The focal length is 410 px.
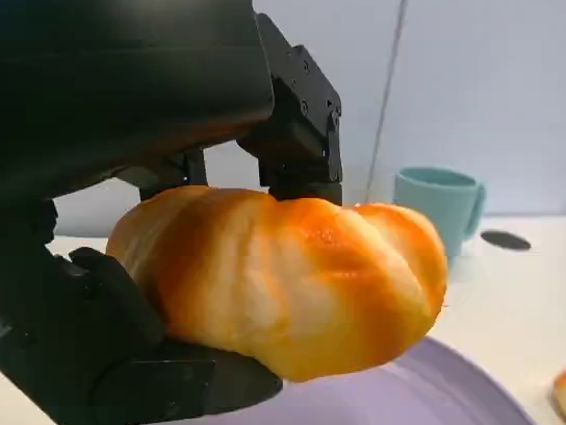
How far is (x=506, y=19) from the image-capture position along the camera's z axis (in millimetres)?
418

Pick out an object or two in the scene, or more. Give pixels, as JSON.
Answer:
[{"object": "roll", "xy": [285, 276]}]

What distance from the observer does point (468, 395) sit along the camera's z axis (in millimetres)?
243

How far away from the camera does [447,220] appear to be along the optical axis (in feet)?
1.210

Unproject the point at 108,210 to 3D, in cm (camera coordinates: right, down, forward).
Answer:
(-19.0, -0.2, 44.4)

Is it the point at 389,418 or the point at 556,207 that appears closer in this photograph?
the point at 389,418

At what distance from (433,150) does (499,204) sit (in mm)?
148

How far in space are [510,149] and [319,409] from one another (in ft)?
1.376

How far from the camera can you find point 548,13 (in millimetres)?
422

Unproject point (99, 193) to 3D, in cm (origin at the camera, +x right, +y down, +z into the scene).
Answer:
(-19.5, -2.1, 43.4)

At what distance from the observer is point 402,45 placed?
41.4 cm

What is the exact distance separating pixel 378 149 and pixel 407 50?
108 millimetres

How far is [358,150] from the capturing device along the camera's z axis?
0.468 m

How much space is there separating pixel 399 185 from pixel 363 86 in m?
0.119

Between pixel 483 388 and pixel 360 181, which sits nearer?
pixel 483 388

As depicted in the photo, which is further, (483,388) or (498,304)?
(498,304)

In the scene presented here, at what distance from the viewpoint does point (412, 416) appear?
0.238m

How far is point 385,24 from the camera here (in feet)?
1.313
